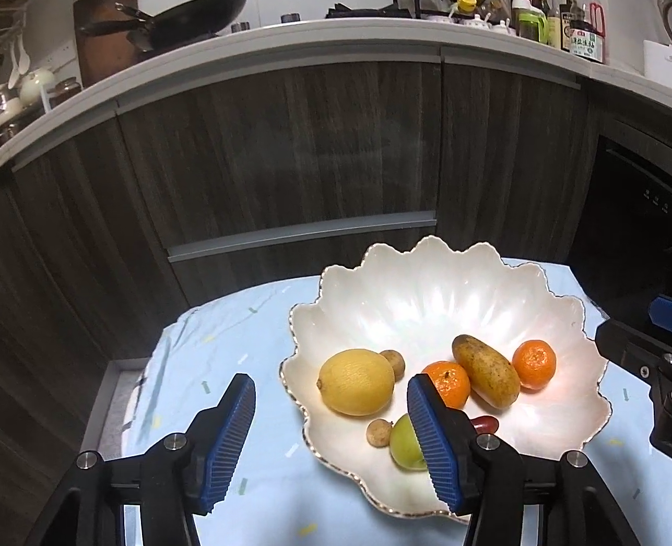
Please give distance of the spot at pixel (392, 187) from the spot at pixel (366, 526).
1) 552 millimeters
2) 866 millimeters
1
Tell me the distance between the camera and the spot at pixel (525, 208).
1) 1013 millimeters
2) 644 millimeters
2
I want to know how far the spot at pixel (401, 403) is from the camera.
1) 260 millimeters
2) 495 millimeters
1
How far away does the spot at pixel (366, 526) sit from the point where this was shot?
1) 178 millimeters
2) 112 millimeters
1
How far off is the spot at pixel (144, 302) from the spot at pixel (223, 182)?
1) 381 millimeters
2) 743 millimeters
1
